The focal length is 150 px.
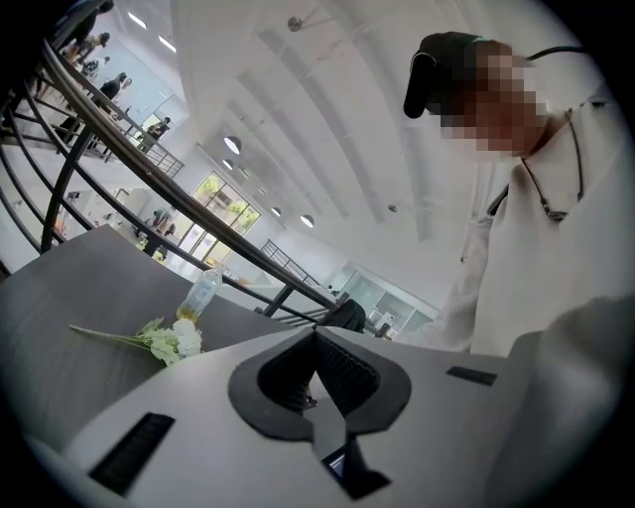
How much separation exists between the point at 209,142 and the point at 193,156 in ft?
3.001

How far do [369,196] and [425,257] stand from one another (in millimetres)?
2220

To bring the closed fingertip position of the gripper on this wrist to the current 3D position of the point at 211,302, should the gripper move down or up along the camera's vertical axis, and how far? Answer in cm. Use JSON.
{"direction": "down", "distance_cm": 14.8}

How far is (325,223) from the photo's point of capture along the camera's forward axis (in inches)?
253.53

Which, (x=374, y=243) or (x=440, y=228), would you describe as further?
(x=374, y=243)

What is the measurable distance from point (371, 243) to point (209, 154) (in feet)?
23.838

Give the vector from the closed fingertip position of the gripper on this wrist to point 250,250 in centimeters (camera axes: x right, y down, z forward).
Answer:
(-34.2, -7.7, 63.0)

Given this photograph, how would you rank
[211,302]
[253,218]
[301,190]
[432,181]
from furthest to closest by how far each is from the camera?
1. [253,218]
2. [301,190]
3. [432,181]
4. [211,302]

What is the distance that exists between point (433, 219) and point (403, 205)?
0.770 meters

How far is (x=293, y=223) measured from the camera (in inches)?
303.91

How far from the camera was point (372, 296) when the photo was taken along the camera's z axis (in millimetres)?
5406

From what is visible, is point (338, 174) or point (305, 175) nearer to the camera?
point (338, 174)

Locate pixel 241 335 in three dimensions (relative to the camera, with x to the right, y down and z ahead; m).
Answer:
(-0.291, 0.319, 0.518)

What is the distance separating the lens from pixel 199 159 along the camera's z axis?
15.756 ft

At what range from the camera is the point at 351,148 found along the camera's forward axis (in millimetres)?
2930

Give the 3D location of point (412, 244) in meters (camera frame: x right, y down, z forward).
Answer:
(2.735, -0.299, 3.828)

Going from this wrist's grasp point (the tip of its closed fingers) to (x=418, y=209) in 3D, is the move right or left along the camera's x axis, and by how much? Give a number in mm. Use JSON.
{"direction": "right", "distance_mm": 2226}

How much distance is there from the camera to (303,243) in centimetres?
671.0

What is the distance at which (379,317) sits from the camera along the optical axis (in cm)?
487.9

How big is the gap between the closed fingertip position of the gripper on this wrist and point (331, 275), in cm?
512.5

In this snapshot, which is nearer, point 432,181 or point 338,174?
point 432,181

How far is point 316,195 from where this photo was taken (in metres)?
5.621

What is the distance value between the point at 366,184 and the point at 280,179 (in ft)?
12.169

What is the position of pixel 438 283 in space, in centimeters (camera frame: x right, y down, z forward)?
(291.1, 67.1, 297.3)

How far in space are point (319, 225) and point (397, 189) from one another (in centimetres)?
398.4

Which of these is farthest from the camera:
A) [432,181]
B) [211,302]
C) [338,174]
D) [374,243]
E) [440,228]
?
[374,243]

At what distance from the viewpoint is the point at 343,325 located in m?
0.973
